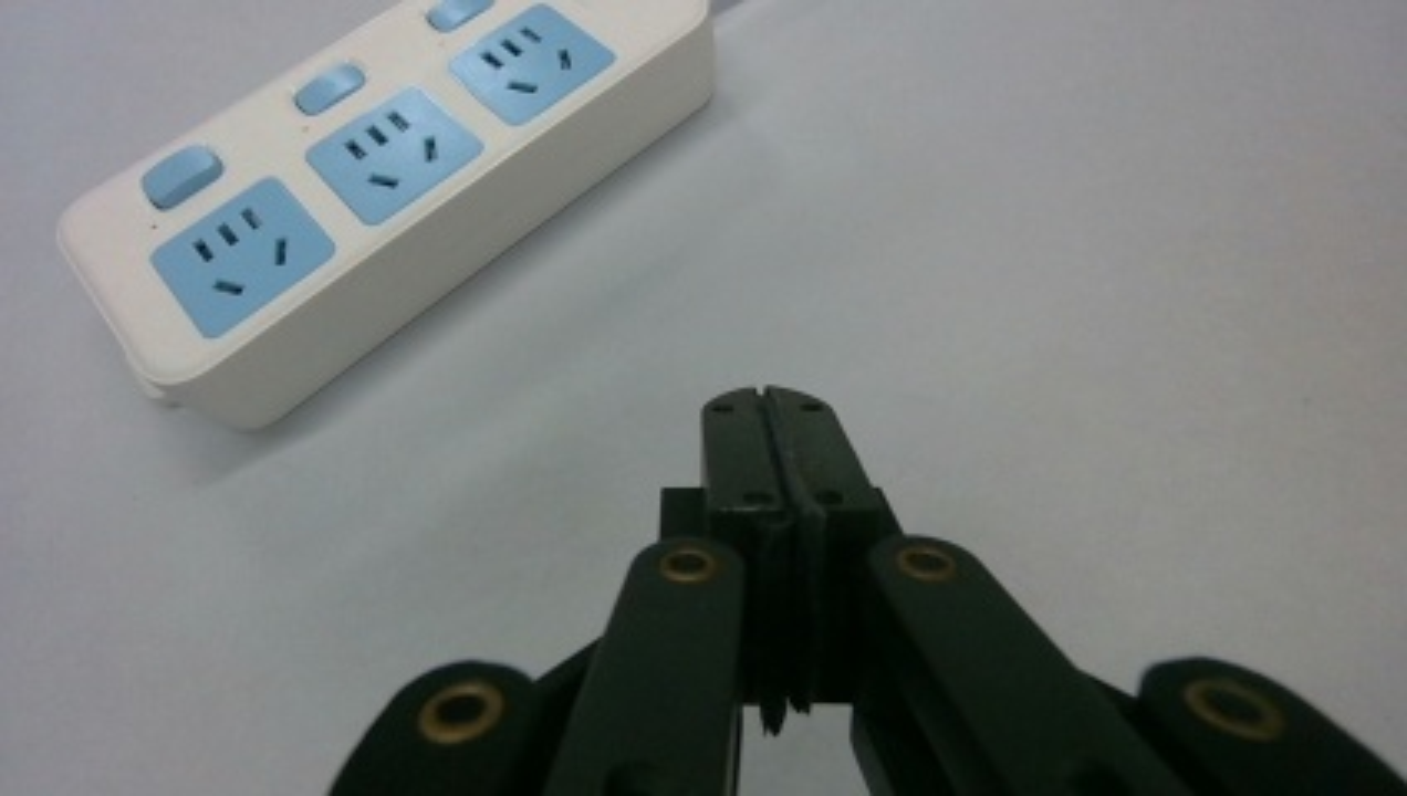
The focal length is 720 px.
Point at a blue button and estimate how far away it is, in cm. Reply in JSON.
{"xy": [194, 167], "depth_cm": 17.4}
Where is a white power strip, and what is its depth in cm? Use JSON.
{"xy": [260, 250], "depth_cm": 16.5}
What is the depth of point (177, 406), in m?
0.184
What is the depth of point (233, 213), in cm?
17.0
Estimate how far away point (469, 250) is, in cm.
18.3
